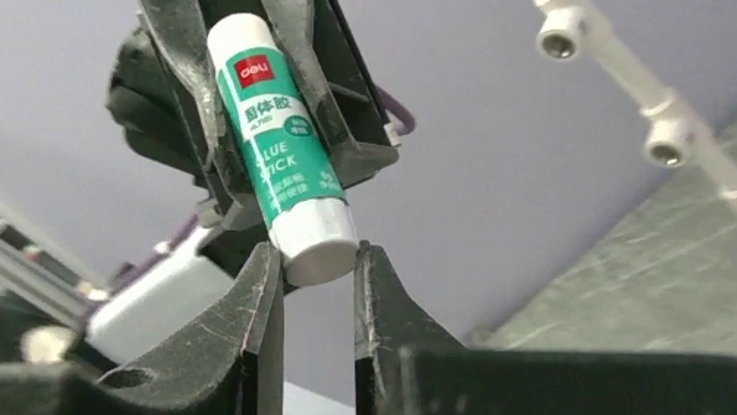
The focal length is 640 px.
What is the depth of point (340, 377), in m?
0.88
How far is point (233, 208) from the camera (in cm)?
22.4
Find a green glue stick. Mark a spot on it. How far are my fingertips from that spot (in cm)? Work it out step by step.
Where the fingertips would meet: at (329, 256), depth ≈ 14.9 cm
Green glue stick: at (302, 197), depth ≈ 14.0 cm
Forward = object depth − fingertip depth = 14.0 − 14.9 = -0.9 cm
Right of the fingertips ≈ -0.6 cm
Down from the fingertips ≈ -1.4 cm
Straight-line distance = √(forward² + right² + down²) = √((-0.9)² + (-0.6)² + (-1.4)²) = 1.8 cm
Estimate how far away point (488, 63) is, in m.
0.73
